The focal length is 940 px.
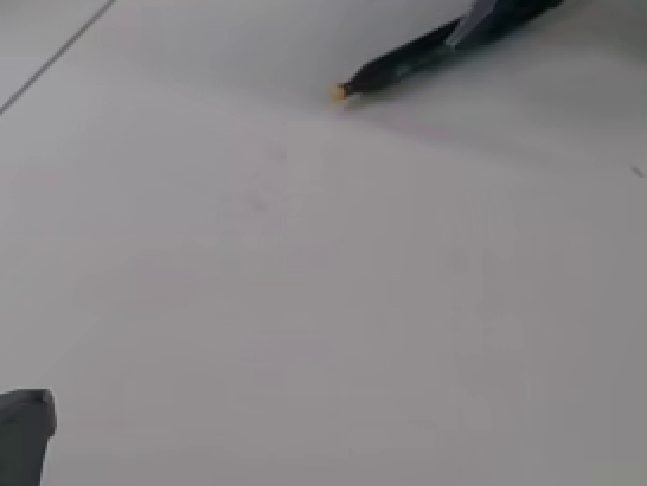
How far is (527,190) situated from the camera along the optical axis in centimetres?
30.0

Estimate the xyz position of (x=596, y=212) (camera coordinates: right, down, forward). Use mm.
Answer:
(83, -9, 293)

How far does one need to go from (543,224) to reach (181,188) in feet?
0.37

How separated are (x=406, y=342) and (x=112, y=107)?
146mm

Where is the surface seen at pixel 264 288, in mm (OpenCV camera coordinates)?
(-17, 13, 264)

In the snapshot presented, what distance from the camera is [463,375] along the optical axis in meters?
0.24

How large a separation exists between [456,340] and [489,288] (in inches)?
0.93

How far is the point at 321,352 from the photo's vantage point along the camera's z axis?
9.69 inches

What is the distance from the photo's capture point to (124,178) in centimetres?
30.2

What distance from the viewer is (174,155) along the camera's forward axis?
1.024ft

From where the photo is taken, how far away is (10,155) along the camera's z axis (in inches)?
12.21

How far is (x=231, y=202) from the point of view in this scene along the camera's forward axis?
29.4 centimetres

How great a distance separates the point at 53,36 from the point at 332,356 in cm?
19.7

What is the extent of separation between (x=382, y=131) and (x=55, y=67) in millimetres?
125

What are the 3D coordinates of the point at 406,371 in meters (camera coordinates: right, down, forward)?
(0.021, 0.033, 0.242)

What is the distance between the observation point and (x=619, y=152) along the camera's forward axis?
0.32 metres

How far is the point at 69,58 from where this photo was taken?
0.36m
